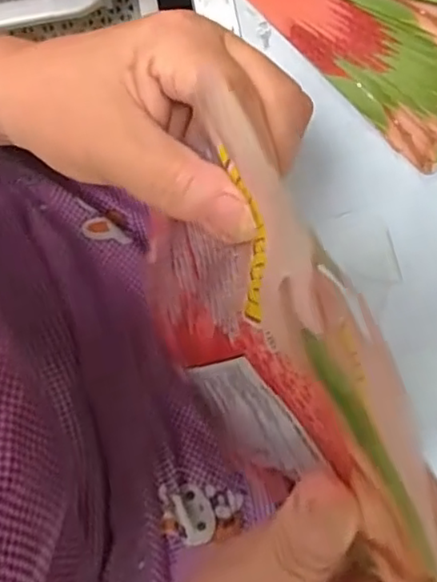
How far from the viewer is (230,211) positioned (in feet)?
0.64

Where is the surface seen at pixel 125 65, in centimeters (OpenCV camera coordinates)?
(-3.2, -7.6, 20.2)

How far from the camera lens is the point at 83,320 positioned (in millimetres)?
406

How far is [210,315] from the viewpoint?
22.6 centimetres

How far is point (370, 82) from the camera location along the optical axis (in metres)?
0.36

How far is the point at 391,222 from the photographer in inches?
14.28

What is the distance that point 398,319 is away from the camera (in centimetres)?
37.1

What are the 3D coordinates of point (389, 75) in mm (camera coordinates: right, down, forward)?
(103, -129, 349)

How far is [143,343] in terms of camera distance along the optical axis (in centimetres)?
43.6

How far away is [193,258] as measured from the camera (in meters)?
0.24

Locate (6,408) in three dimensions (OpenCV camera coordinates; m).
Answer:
(-0.083, 0.042, 0.277)

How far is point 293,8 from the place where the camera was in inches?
13.84
